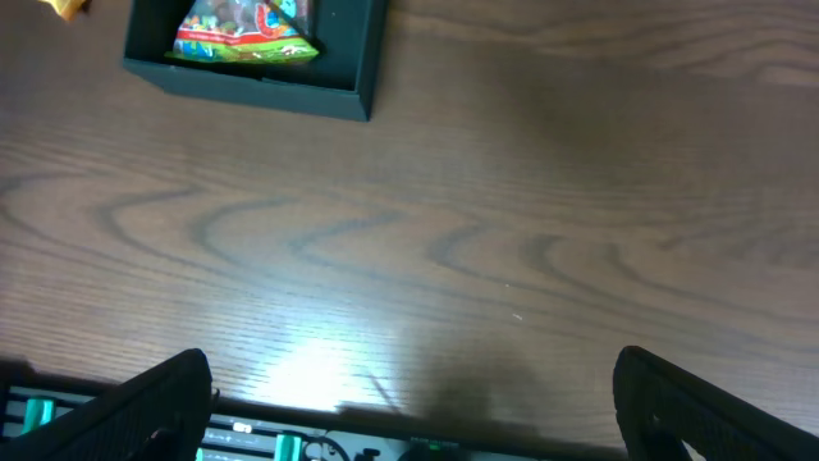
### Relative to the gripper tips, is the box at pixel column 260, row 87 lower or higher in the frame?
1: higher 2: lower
1

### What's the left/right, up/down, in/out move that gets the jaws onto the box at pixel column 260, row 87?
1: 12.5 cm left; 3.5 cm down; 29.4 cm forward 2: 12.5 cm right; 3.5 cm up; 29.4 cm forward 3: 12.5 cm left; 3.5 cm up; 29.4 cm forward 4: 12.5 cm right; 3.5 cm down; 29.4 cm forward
3

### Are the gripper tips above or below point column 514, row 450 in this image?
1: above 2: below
1

